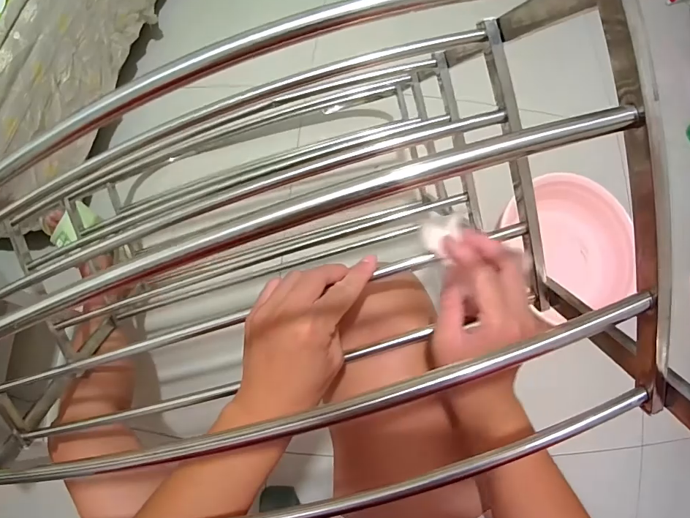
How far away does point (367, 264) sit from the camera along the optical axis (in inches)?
13.22

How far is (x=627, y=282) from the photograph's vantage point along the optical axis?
82.1 centimetres

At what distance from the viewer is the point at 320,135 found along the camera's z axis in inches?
38.39

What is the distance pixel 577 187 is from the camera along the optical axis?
0.86 metres

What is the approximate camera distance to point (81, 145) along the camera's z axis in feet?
2.75

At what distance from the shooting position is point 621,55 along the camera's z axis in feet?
0.48

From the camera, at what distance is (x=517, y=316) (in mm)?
288

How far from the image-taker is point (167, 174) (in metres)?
1.03

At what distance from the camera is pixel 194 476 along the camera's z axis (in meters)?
0.26
